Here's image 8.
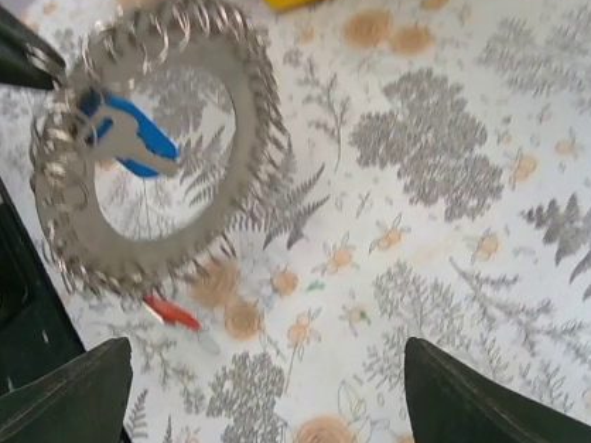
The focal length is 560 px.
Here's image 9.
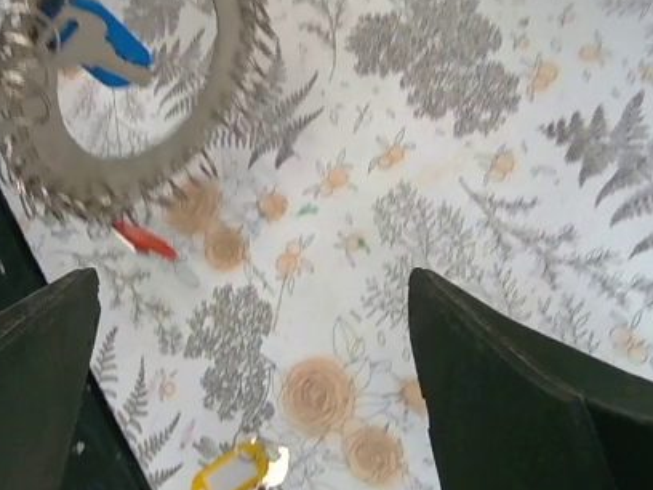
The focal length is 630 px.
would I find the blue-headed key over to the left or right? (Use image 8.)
left
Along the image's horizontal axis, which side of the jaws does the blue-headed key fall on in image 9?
left
